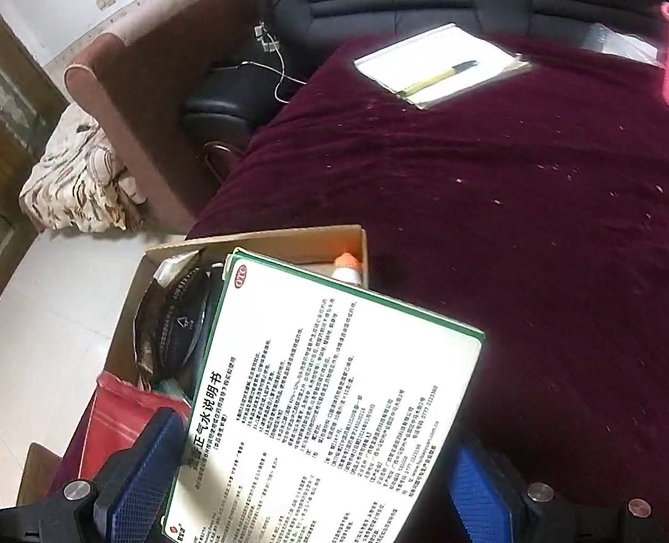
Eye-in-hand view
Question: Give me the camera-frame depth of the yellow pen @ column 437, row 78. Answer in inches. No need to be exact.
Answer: 17 in

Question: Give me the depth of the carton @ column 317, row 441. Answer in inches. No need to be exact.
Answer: 4 in

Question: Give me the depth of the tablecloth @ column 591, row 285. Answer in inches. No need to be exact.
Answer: 10 in

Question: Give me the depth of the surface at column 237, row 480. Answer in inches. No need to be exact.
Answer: 4 in

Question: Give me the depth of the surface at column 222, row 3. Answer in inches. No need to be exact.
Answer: 48 in

